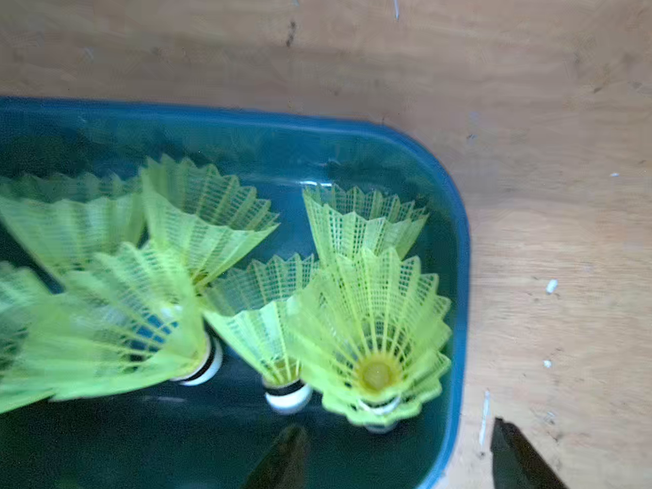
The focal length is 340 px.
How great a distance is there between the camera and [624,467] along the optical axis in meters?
0.179

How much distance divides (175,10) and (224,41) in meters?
0.034

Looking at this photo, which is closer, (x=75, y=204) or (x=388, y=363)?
(x=388, y=363)

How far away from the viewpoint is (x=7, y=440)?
0.193 m

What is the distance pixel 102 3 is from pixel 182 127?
127 millimetres

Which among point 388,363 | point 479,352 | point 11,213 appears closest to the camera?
point 388,363

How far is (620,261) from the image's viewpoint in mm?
178

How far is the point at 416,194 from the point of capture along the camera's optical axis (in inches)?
6.46

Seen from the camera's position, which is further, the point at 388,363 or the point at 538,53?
the point at 538,53

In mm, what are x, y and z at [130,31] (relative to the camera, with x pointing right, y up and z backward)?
(-112, 117, -228)

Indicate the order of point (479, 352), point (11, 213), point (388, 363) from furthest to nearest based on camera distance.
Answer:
point (479, 352), point (11, 213), point (388, 363)

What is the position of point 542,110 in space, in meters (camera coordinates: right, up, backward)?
(0.130, 0.075, -0.185)

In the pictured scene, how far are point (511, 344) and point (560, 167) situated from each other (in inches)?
4.11

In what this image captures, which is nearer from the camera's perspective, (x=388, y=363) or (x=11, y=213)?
(x=388, y=363)

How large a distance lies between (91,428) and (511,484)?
22.6 centimetres

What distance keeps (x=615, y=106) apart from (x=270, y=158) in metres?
0.205

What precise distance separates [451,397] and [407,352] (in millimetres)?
25

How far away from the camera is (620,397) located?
0.179 m

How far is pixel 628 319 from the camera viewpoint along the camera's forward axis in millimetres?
177

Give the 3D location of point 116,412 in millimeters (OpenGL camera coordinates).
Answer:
(-120, -93, -224)

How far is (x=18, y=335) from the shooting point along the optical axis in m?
0.178

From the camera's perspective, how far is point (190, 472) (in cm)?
18.1

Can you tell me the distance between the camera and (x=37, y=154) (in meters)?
0.200
